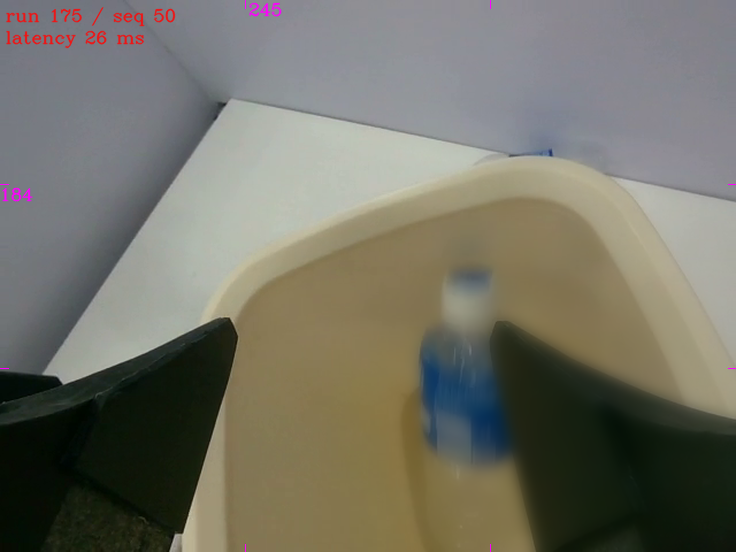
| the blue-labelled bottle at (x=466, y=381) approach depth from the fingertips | 0.039 meters |
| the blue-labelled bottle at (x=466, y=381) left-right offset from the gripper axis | Right: 0.056 meters |
